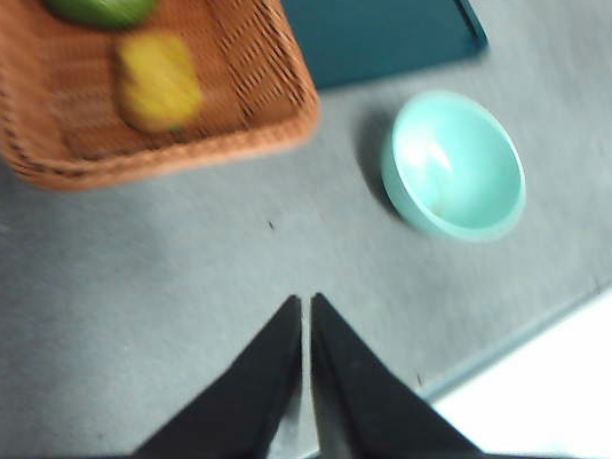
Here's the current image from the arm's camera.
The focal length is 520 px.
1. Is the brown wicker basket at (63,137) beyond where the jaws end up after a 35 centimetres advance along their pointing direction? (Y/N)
N
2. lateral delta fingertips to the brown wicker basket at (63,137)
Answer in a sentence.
Laterally, the brown wicker basket at (63,137) lies away from the gripper tips by 16.0 centimetres left.
